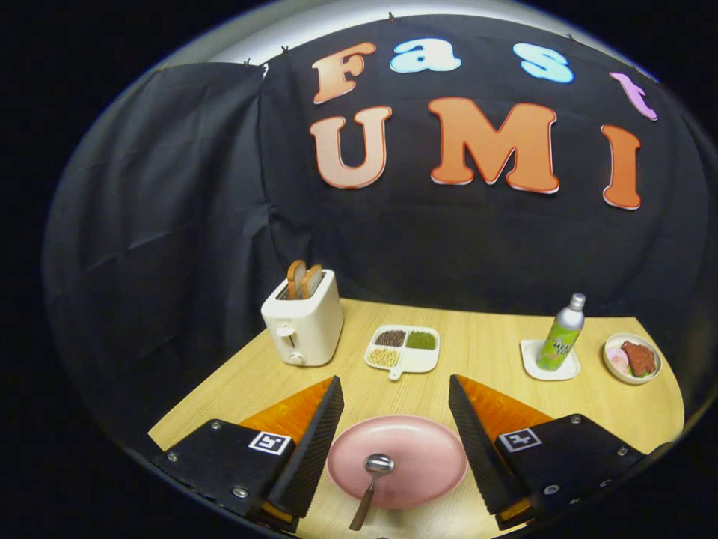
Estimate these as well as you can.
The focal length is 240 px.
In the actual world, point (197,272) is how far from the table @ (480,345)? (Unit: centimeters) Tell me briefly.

96.2 centimetres or so.

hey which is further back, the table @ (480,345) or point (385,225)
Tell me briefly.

Probably point (385,225).

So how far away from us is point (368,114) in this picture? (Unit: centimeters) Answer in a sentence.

That's 60.7 centimetres.

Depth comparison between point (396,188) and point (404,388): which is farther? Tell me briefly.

point (396,188)

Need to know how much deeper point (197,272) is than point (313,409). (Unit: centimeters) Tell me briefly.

Roughly 68.2 centimetres farther from the camera.

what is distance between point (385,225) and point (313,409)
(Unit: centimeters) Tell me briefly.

Somewhere around 70.3 centimetres.

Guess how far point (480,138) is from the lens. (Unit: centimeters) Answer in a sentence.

The depth is 49.7 centimetres.

